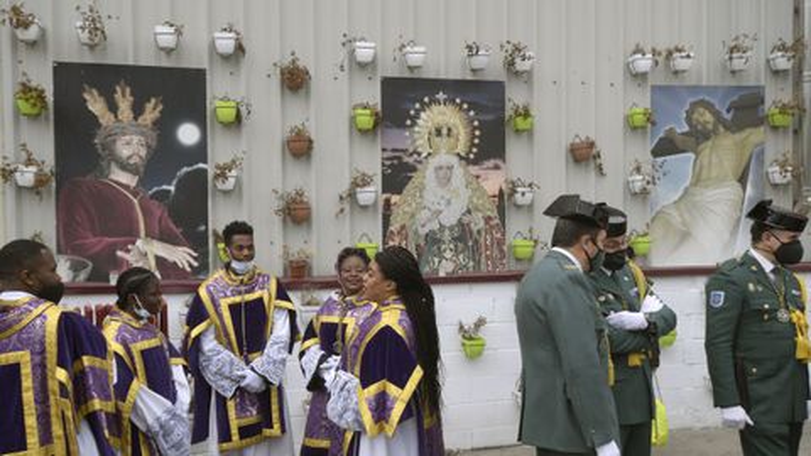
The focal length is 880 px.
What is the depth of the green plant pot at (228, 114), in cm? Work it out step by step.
Endpoints: (226, 99), (226, 125)
True size ≈ 22.1 cm
Apparent size = 125 - 99 = 26 px
Distance from the camera = focal length * true size / apparent size = 880 * 22.1 / 26 = 748.0 cm
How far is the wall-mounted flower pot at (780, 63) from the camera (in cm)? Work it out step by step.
Endpoints: (768, 61), (793, 61)
True size ≈ 25.9 cm
Apparent size = 793 - 768 = 25 px
Distance from the camera = focal length * true size / apparent size = 880 * 25.9 / 25 = 911.7 cm
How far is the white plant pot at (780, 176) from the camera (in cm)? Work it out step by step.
Endpoints: (766, 175), (792, 175)
True size ≈ 26.0 cm
Apparent size = 792 - 766 = 26 px
Distance from the camera = focal length * true size / apparent size = 880 * 26.0 / 26 = 880.0 cm
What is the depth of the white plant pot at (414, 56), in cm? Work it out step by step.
Endpoints: (402, 52), (427, 52)
True size ≈ 21.6 cm
Apparent size = 427 - 402 = 25 px
Distance from the camera = focal length * true size / apparent size = 880 * 21.6 / 25 = 760.3 cm
